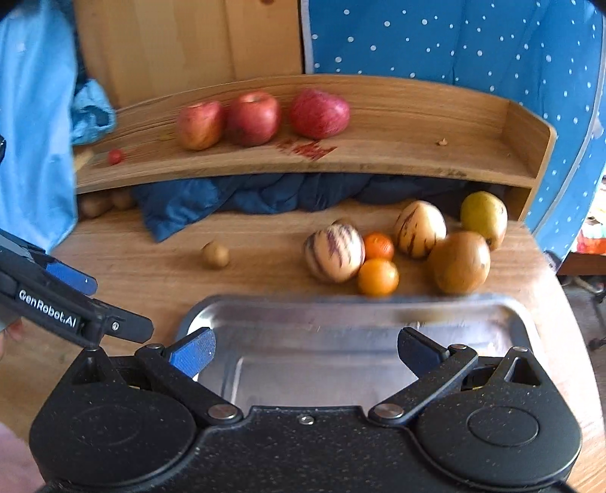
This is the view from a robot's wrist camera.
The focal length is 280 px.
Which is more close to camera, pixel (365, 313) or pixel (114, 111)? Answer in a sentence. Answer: Between pixel (365, 313) and pixel (114, 111), the one more in the foreground is pixel (365, 313).
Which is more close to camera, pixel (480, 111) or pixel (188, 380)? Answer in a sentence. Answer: Between pixel (480, 111) and pixel (188, 380), the one more in the foreground is pixel (188, 380).
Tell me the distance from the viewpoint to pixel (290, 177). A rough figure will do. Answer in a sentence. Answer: The photo places pixel (290, 177) at a depth of 31 cm.
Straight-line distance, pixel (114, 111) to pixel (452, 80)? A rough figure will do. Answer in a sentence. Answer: In the real scene, pixel (114, 111) and pixel (452, 80) are separated by 49 cm, point to point.
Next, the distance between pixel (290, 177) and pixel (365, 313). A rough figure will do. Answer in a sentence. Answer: Pixel (290, 177) and pixel (365, 313) sit about 17 cm from each other.
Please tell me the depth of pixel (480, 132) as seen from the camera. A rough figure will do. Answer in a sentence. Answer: Pixel (480, 132) lies at roughly 32 cm from the camera.
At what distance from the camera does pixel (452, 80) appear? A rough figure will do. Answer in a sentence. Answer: By my estimate, pixel (452, 80) is 29 cm from the camera.
